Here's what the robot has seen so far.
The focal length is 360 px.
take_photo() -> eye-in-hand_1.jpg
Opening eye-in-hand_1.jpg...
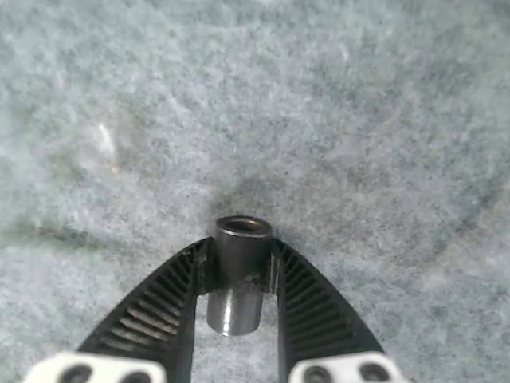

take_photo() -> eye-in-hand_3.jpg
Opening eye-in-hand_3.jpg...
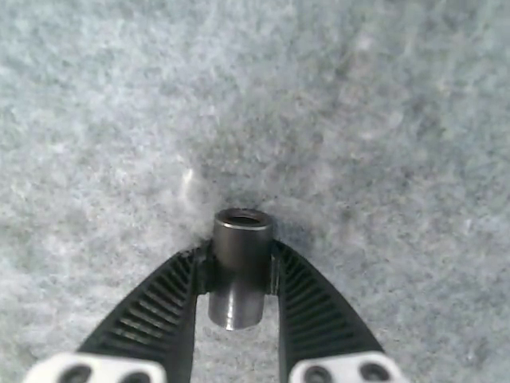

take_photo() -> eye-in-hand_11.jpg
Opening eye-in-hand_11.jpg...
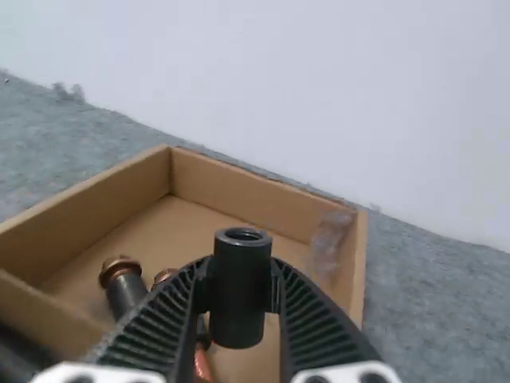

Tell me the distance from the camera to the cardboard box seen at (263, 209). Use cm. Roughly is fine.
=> 26 centimetres
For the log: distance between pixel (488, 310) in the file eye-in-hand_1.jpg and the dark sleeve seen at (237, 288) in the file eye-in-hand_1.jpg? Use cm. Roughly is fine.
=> 9 centimetres
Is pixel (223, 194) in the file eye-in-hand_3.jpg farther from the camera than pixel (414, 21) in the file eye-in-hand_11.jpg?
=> no
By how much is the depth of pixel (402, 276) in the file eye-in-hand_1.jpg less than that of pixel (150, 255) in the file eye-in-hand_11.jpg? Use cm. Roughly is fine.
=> 9 centimetres
